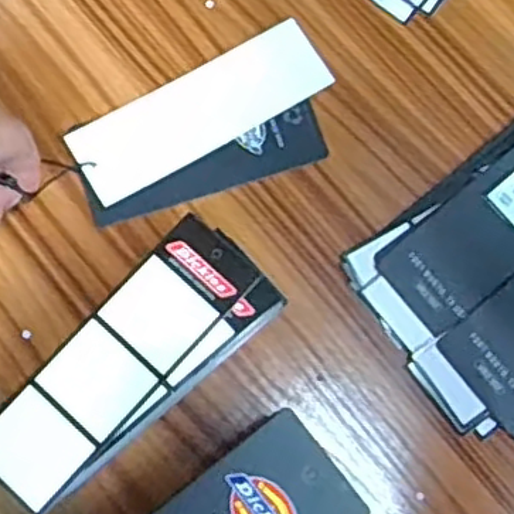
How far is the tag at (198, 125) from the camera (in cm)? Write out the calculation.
Opposite edges: (83, 174), (318, 53)
Real size ~ 12.0 cm
Size in pixels = sqrt((318 - 83)**2 + (174 - 53)**2) = 264 px
Focal length ~ 820 px
Depth = focal length * real size / size in pixels = 820 * 12.0 / 264 = 37.3 cm
